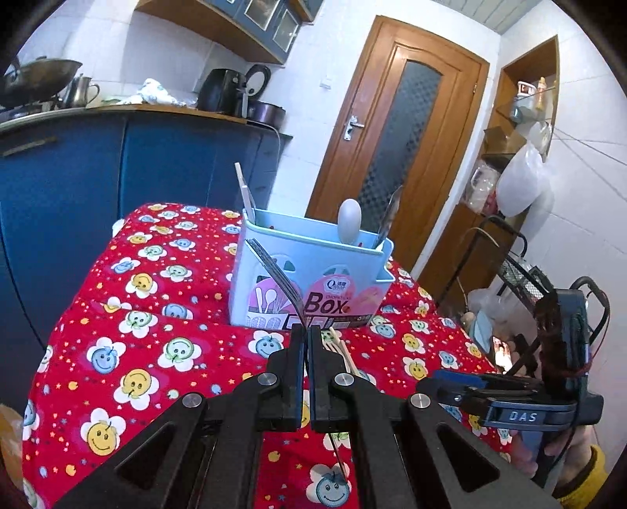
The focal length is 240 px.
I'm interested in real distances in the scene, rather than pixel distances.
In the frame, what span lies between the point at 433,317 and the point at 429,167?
133.9 cm

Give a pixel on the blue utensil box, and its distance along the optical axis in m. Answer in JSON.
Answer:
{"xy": [314, 282], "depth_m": 0.238}

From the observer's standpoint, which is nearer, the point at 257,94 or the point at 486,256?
the point at 486,256

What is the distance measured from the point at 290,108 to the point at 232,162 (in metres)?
0.738

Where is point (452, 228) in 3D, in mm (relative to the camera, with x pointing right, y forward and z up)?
(873, 1264, 243)

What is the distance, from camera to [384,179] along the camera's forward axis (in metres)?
1.449

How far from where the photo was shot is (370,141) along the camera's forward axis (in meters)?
1.359

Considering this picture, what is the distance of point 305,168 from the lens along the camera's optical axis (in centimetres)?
155.6

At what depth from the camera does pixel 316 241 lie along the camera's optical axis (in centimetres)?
21.7

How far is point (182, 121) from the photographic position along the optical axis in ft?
1.953

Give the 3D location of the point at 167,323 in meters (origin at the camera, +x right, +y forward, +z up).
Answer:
(-0.139, 0.207, -0.055)

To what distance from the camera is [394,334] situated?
30.3 cm

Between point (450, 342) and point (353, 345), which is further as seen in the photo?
point (450, 342)

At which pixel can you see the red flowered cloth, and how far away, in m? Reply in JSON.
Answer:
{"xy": [137, 352], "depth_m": 0.165}

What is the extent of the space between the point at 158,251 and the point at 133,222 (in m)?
0.111

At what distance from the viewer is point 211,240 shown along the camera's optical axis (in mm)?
368

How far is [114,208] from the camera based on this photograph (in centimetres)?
50.1

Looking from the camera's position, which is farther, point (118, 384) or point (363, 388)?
point (118, 384)

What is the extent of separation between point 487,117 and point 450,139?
0.360 meters
